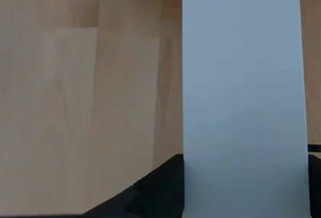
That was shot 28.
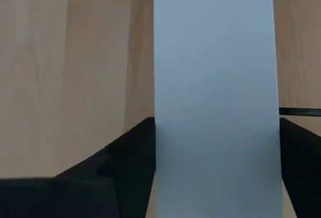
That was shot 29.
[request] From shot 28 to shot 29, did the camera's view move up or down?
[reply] down
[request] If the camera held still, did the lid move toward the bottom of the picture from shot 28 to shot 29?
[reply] no
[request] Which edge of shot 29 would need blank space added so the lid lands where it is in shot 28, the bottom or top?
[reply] top
